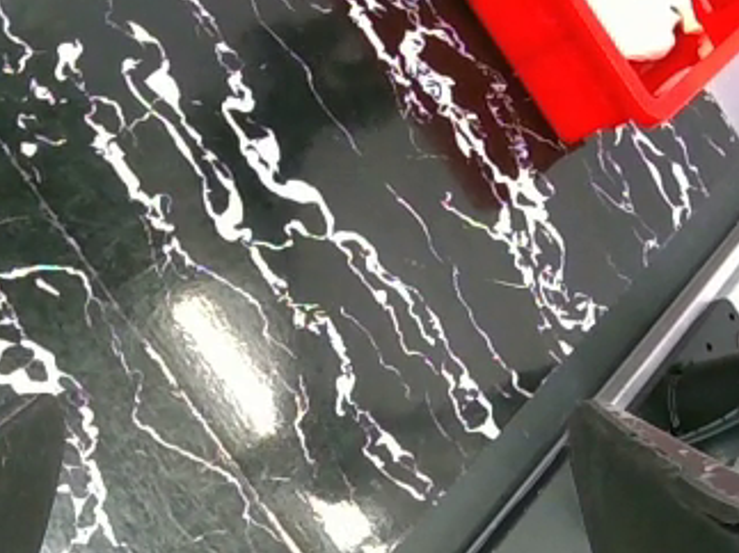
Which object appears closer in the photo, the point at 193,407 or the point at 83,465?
the point at 83,465

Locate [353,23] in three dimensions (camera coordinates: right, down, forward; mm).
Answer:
(-10, -148, 531)

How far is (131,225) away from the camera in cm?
41.2

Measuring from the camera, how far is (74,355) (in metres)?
0.379

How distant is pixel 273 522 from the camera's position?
0.408m

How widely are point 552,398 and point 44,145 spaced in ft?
1.040

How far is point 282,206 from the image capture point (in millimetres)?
463

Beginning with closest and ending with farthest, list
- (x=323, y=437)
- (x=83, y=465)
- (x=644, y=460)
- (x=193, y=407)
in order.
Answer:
(x=644, y=460) < (x=83, y=465) < (x=193, y=407) < (x=323, y=437)

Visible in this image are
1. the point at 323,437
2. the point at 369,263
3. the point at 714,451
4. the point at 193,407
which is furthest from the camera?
the point at 714,451

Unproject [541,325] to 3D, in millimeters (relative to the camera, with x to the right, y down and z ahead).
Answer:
(103, 30, 543)

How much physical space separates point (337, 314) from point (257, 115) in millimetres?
113

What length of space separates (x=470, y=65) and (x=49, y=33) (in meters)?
0.268

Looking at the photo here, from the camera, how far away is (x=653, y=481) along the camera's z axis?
116 millimetres

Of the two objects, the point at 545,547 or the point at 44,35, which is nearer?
the point at 44,35

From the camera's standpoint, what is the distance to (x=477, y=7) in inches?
23.08

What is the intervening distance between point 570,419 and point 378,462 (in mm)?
144

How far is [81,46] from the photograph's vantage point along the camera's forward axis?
42.6 centimetres

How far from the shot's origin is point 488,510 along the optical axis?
1.580 feet

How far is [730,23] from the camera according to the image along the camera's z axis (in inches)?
28.08

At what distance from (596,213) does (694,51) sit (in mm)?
186

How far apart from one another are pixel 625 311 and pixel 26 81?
0.392 meters

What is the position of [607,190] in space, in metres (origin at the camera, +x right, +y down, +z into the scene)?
(0.161, -0.058, 0.618)
